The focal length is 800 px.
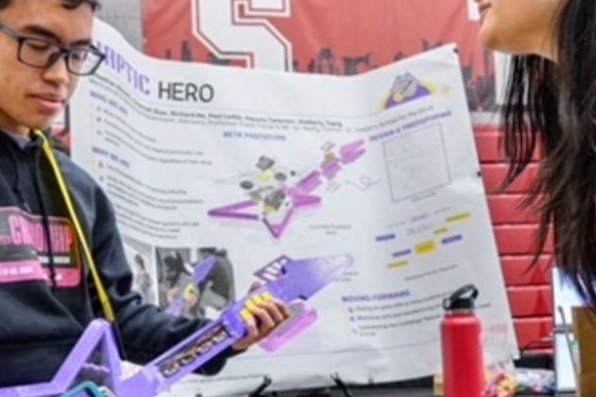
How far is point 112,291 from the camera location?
1.24m

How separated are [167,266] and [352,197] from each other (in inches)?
23.4

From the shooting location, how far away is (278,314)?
49.5 inches

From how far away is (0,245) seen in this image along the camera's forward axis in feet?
3.33

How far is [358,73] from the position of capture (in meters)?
3.21

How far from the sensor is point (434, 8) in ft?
11.0

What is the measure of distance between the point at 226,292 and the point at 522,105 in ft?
3.77

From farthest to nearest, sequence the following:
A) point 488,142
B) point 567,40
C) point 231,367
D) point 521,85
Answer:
point 488,142
point 231,367
point 521,85
point 567,40

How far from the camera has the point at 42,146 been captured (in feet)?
3.87

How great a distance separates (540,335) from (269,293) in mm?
1556

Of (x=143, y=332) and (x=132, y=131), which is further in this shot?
(x=132, y=131)

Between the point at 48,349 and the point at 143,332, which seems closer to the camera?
the point at 48,349

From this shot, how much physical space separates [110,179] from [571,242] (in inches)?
54.1

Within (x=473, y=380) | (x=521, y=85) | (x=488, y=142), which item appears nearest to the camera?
(x=521, y=85)

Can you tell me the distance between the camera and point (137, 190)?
82.3 inches

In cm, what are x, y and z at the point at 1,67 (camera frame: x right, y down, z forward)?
(-38, -17, 106)

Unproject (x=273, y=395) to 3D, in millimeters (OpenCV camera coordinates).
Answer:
(-62, 501, 1998)

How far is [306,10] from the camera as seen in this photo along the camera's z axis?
10.8ft

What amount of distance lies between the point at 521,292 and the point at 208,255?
110 centimetres

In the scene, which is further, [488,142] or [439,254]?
[488,142]

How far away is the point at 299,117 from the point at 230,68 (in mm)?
240

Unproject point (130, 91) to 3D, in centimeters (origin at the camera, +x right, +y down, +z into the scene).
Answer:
(-44, -28, 216)

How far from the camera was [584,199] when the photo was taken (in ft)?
2.84
